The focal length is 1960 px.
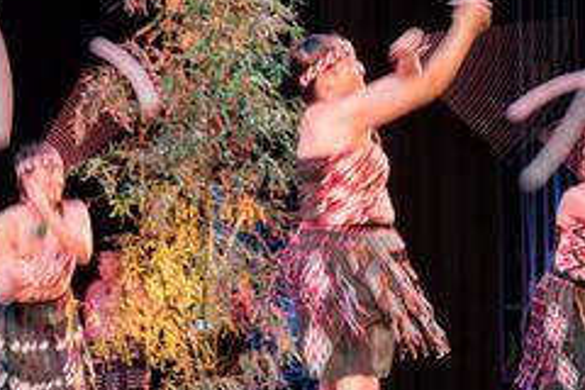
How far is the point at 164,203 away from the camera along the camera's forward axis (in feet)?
34.9

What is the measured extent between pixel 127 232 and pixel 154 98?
1.12 m

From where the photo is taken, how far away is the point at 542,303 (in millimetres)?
7620

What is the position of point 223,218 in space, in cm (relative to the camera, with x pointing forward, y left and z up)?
(1077, 38, -13)

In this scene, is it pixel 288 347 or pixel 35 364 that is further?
pixel 288 347

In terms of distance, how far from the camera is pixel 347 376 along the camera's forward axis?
226 inches

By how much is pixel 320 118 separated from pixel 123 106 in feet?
16.8

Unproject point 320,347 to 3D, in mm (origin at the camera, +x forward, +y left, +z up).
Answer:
(5742, -82, -446)

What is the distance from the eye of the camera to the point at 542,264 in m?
12.8

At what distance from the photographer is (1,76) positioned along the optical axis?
36.8 ft

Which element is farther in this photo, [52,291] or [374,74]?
[374,74]

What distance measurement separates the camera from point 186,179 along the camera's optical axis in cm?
1069

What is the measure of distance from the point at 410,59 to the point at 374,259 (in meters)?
0.61

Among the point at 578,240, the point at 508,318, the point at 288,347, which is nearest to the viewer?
the point at 578,240

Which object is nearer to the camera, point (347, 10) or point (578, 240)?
point (578, 240)

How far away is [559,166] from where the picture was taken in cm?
1162

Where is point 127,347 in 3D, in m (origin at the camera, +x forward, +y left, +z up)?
(10.69, 0.90, -0.83)

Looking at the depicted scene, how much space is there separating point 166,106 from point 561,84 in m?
2.22

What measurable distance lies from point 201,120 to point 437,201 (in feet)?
4.68

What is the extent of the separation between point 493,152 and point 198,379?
7.02ft

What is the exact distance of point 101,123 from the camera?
11604 mm

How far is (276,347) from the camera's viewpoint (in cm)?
1063

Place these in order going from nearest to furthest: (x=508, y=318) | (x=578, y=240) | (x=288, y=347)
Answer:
(x=578, y=240) → (x=288, y=347) → (x=508, y=318)
